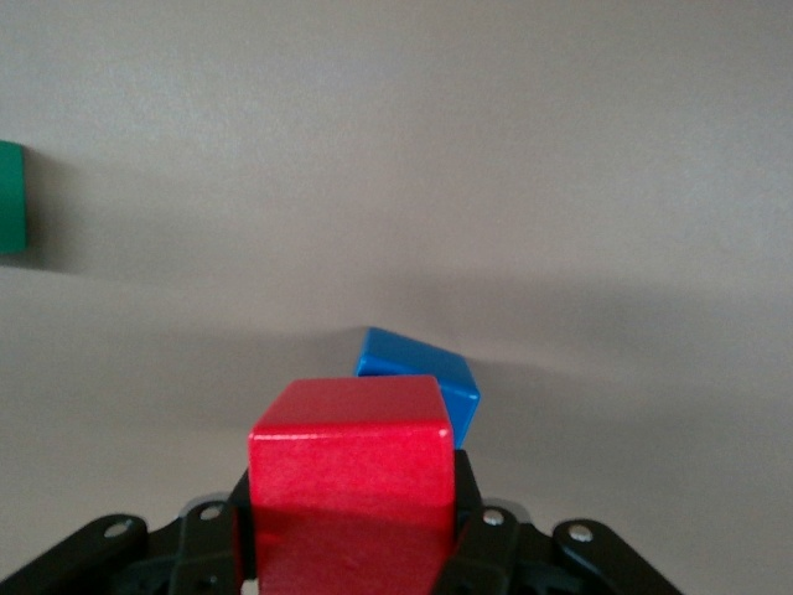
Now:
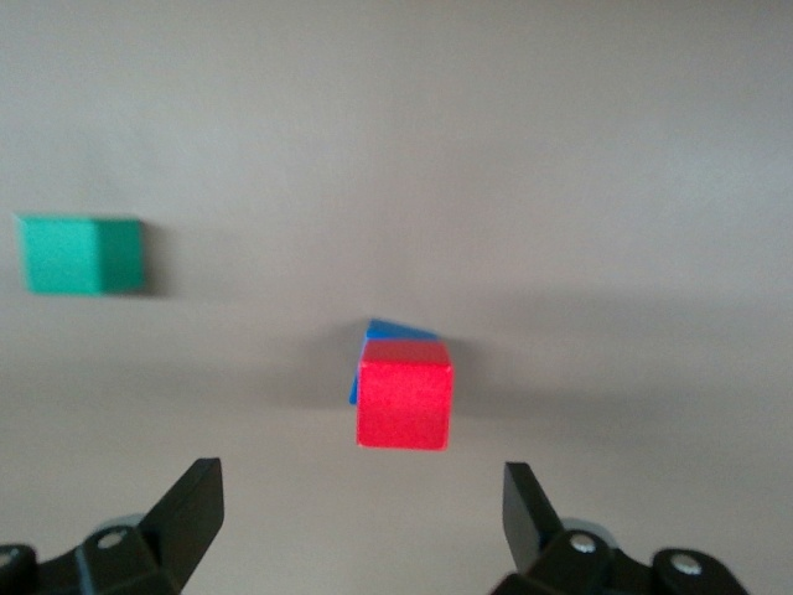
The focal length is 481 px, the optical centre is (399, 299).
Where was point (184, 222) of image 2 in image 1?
[94, 154]
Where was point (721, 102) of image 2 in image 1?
out of view
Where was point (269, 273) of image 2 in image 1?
[223, 245]
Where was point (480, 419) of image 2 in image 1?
[519, 485]
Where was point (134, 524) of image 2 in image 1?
on the gripper
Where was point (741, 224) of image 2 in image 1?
out of view
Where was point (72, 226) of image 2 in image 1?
out of view
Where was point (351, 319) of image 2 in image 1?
[342, 325]
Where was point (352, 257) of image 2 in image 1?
[352, 231]
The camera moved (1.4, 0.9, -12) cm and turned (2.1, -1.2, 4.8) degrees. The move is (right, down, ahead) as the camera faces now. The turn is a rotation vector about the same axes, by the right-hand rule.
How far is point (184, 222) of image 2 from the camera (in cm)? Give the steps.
Match in image 1: (94, 154)
Lens distortion: small
Without the rotation = (94, 154) rotated by (-2.1, 1.2, -4.8) degrees = (101, 200)
Shift in x = 101 − 184 = -83 px
Pixels from centre = 101 − 399 = -298 px
Depth = (focal length × move right − pixels from centre × move ahead) ÷ shift = (481 × 1.4 − (-298) × (-12)) ÷ (-83) = (673.4 − 3576) ÷ (-83) = -2902.6 ÷ (-83) = 35.0 cm
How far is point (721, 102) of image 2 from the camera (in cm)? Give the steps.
Match in image 1: out of view, so can't triangulate
Depth by eye ≈ 32.5 cm
